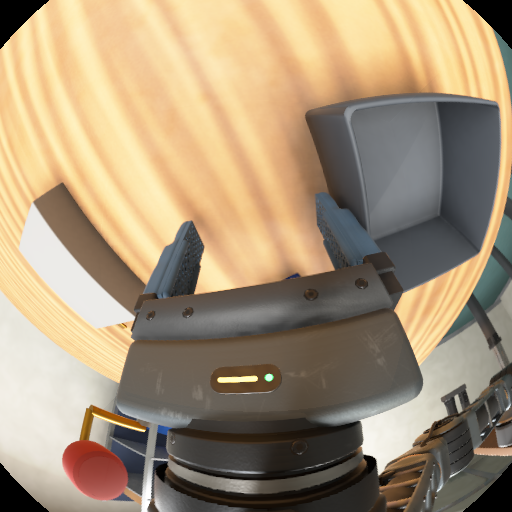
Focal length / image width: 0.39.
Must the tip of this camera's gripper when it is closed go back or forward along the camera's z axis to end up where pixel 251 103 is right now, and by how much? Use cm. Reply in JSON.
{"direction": "back", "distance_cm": 3.8}

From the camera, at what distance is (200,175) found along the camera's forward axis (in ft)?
0.486

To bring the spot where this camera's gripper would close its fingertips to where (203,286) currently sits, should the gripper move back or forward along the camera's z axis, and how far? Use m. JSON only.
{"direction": "forward", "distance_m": 0.079}

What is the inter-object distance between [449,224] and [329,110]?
0.192m

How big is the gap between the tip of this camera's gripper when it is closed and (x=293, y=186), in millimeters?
44

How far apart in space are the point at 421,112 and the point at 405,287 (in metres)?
0.156

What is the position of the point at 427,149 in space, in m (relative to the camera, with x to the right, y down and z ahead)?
(0.161, -0.100, 0.117)

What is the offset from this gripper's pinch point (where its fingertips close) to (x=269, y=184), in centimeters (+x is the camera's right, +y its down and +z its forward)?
(1.1, -3.1, 0.3)

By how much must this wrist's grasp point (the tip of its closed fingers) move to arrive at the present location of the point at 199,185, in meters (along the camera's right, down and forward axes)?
(-0.047, -0.032, 0.002)

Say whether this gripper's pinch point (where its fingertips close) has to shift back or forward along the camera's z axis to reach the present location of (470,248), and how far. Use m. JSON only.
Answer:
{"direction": "back", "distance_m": 0.041}

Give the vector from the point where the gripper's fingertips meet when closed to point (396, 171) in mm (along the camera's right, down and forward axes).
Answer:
(127, -49, -15)

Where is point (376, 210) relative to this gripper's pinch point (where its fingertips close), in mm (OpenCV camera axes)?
(115, -16, 11)

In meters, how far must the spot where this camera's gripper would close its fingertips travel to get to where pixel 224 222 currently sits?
0.038

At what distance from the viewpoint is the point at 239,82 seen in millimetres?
102

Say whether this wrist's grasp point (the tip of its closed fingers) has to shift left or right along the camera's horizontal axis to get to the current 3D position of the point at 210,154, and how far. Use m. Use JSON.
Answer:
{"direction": "left", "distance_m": 0.035}

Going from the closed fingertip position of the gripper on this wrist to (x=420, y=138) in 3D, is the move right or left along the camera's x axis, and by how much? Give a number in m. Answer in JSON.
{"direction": "right", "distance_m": 0.148}

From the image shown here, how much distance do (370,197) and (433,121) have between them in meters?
0.107

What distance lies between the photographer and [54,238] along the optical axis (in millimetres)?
123

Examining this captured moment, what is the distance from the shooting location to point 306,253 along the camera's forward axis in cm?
19.8

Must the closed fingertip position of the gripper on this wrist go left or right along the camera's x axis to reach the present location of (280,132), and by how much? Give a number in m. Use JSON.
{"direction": "right", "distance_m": 0.019}
